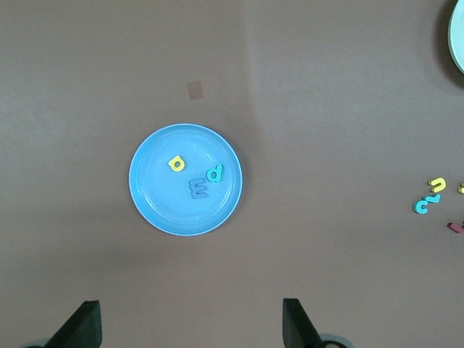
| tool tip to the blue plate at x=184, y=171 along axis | 40 cm |
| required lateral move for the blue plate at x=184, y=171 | Left |
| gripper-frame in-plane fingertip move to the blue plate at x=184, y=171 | Left by 4 cm / up by 6 cm |
